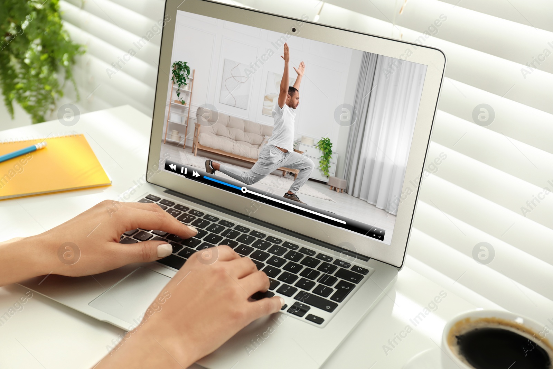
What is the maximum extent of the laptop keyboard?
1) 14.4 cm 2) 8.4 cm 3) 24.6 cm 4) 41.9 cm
3) 24.6 cm
